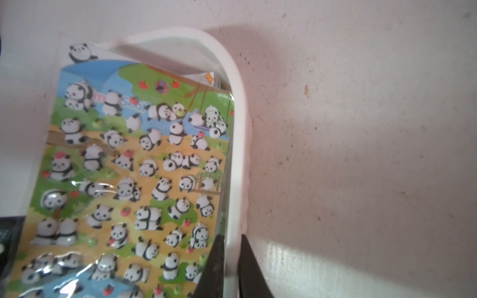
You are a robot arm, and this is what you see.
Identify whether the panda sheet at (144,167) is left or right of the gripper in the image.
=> left
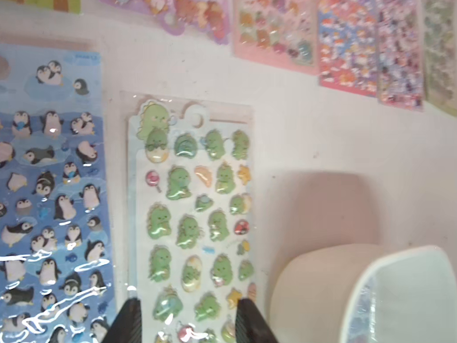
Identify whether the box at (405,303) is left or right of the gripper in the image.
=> right
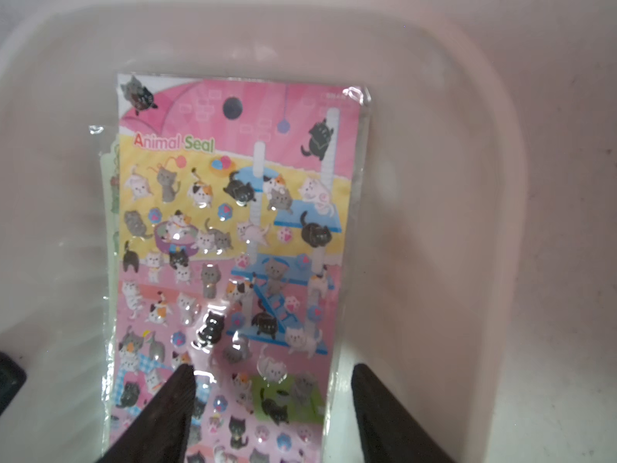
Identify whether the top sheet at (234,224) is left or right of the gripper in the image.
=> left
